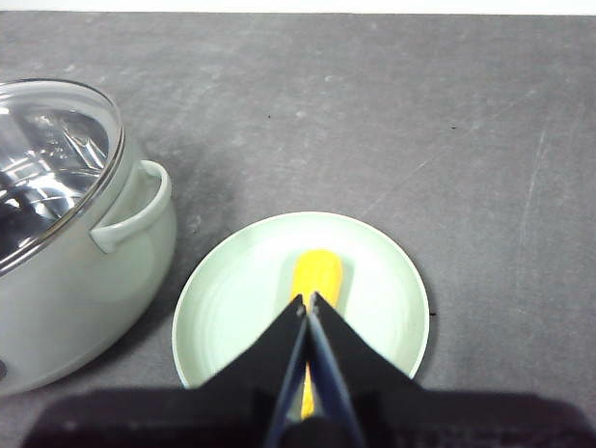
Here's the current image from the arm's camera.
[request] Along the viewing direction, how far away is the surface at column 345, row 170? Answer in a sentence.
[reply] The surface at column 345, row 170 sits 47.8 centimetres from the camera.
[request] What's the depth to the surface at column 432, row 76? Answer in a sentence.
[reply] From the viewpoint of this photo, the surface at column 432, row 76 is 57.4 centimetres away.
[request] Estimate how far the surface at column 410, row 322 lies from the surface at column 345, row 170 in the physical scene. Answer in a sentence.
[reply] As the crow flies, the surface at column 345, row 170 to the surface at column 410, row 322 is 19.9 centimetres.
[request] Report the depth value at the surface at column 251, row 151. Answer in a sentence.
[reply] The range from the camera to the surface at column 251, row 151 is 52.1 centimetres.
